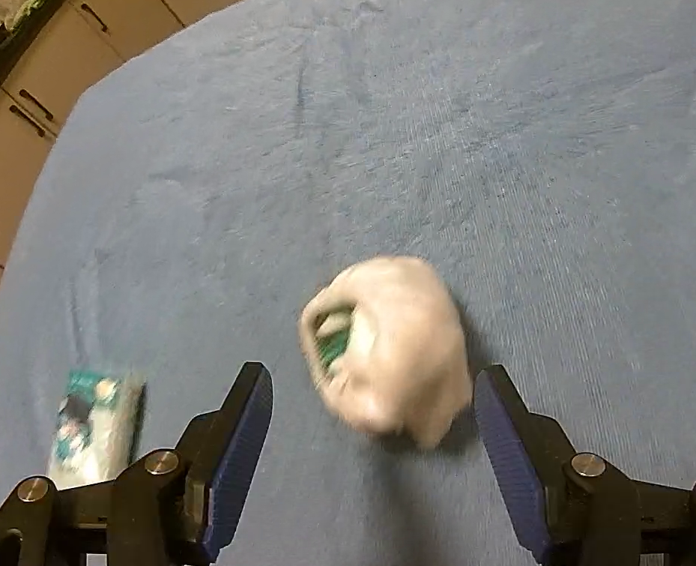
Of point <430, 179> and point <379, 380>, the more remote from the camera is point <430, 179>.
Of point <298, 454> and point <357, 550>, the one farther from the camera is point <298, 454>.
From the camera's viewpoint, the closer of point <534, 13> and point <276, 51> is point <534, 13>.
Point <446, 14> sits 25.5 cm from the camera.
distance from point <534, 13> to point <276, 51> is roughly 18.9 cm
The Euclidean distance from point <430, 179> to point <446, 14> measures 13.5 cm.
